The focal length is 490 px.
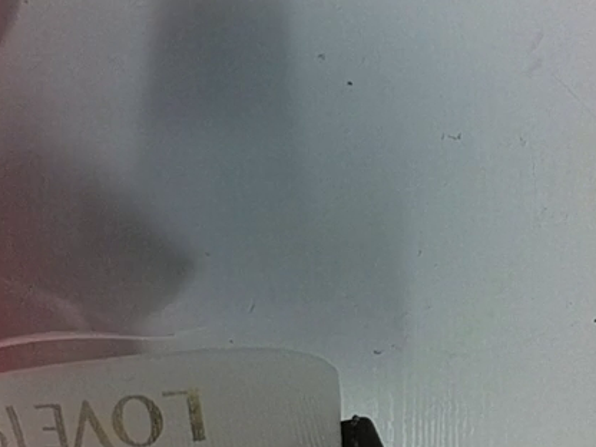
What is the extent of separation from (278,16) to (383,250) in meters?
0.088

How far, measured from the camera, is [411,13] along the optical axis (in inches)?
6.46

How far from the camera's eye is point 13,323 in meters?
0.152

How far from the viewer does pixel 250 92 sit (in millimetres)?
159

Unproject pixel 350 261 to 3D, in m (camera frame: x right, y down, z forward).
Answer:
(0.017, 0.013, 0.162)

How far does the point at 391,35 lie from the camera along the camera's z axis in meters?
0.163

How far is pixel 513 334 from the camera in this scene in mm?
167

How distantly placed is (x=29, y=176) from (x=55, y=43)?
0.156 feet

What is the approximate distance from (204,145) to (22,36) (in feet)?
0.268

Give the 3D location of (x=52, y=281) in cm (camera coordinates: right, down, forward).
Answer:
(-8.3, 2.0, 15.4)

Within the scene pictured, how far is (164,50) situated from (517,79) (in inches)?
5.09

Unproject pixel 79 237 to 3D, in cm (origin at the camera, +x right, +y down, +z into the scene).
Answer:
(-7.3, 0.5, 15.4)

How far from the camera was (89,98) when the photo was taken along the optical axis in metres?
0.154

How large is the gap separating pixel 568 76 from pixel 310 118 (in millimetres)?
106

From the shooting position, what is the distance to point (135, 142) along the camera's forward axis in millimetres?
156

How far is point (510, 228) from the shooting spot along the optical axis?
0.167m

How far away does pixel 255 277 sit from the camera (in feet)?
0.524

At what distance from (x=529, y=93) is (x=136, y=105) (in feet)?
0.467
